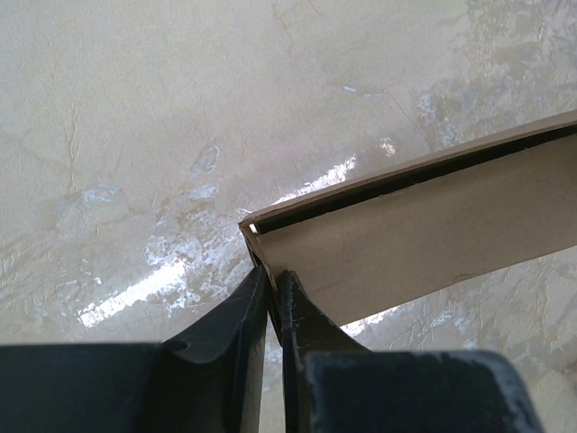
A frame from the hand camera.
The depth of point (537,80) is 265 mm.
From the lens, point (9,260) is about 230 mm away.
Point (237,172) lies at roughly 245 mm from the camera.
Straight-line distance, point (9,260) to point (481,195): 284 mm.
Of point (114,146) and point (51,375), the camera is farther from point (114,146).
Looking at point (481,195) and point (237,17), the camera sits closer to point (481,195).
